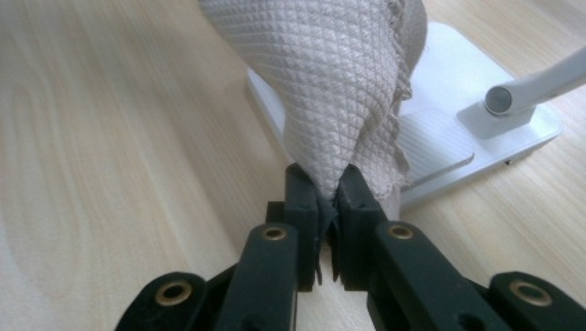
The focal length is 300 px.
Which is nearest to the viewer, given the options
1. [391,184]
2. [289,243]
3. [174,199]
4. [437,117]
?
[289,243]

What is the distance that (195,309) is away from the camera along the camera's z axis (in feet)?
0.175

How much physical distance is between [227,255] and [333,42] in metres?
0.104

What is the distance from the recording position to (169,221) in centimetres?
14.5

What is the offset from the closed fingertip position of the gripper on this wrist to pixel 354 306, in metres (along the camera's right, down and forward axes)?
(0.019, 0.057, 0.022)

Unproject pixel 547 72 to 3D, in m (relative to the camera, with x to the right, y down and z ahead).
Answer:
(0.115, -0.042, 0.134)

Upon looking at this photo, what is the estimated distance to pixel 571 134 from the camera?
0.684 feet

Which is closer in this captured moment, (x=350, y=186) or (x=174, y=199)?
(x=350, y=186)

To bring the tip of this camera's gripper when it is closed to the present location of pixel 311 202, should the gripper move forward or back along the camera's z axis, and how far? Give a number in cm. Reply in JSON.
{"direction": "back", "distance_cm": 3.1}

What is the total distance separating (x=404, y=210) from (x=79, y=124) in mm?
184

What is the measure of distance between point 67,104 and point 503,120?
0.807 feet

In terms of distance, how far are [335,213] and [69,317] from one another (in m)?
0.117

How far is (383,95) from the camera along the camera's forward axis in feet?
0.294

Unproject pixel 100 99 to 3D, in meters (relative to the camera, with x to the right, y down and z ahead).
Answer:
(-0.113, -0.039, 0.176)

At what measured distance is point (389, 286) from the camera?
0.061m

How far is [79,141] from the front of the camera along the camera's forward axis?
16.1 cm

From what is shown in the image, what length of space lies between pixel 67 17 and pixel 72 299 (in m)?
0.192

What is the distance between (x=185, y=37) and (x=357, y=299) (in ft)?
0.655

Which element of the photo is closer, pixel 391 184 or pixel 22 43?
pixel 391 184

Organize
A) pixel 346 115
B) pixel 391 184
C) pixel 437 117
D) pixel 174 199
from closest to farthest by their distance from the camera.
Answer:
1. pixel 346 115
2. pixel 391 184
3. pixel 174 199
4. pixel 437 117

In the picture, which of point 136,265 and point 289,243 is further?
point 136,265

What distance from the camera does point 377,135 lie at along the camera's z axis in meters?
0.105

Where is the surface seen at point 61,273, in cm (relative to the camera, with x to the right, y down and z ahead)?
(-9.9, 4.6, 12.8)

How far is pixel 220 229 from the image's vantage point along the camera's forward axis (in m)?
0.145

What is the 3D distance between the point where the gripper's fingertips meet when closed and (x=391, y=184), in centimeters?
2.9

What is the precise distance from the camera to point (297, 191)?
0.086 metres

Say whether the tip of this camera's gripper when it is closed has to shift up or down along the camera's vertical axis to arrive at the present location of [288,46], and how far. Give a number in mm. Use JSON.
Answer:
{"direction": "up", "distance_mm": 39}
